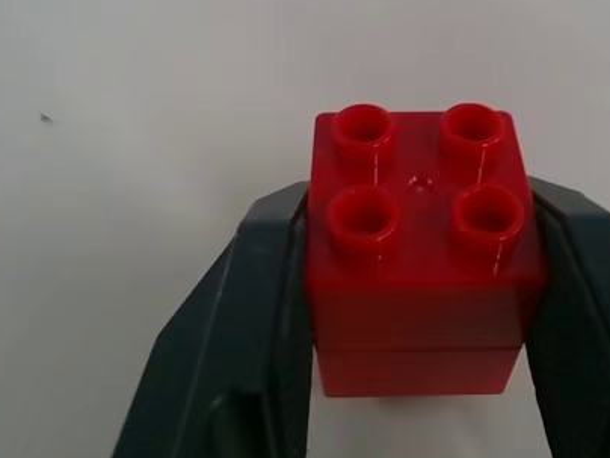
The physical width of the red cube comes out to 1 inch.
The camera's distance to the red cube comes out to 3 inches.
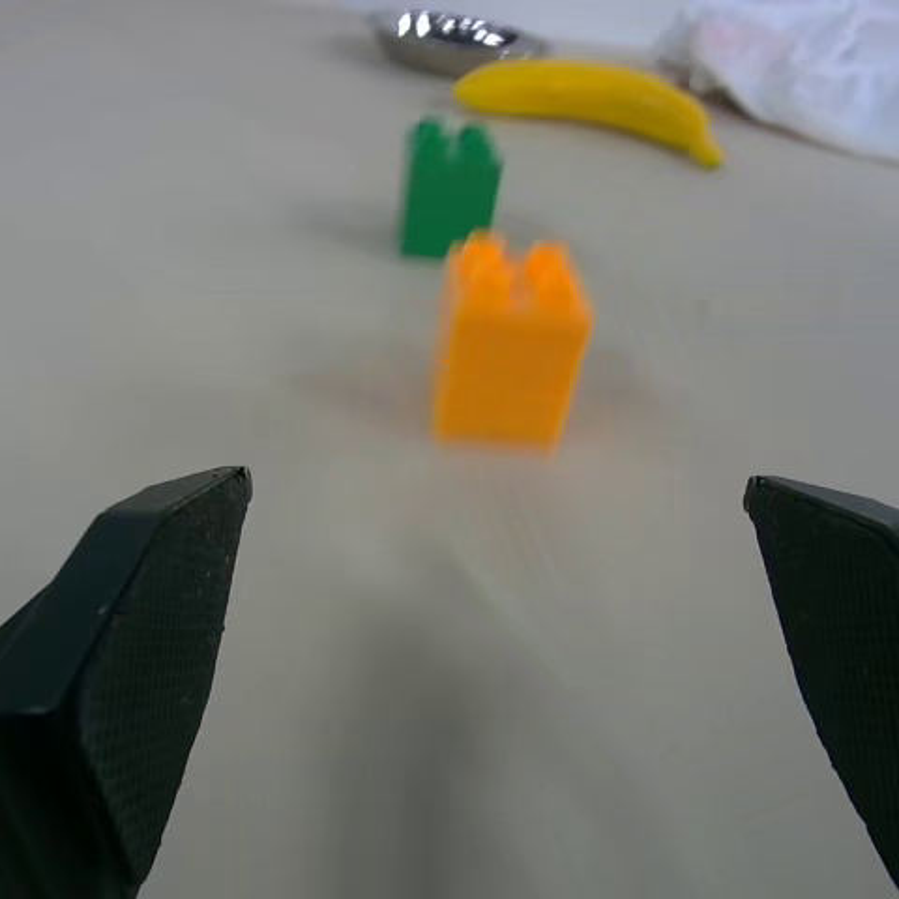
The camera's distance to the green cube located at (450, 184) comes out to 11 inches.
